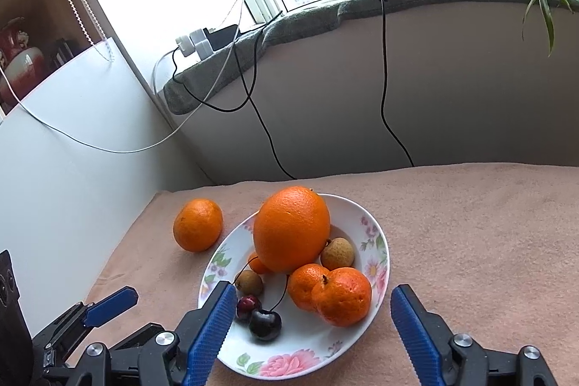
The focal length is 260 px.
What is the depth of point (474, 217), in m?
0.206
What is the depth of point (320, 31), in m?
0.299
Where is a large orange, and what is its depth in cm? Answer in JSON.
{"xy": [291, 227], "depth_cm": 20.1}
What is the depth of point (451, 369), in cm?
6.2
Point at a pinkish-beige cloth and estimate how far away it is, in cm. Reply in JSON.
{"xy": [520, 254], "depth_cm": 16.4}
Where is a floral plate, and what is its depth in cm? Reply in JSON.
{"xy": [308, 342], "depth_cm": 18.0}
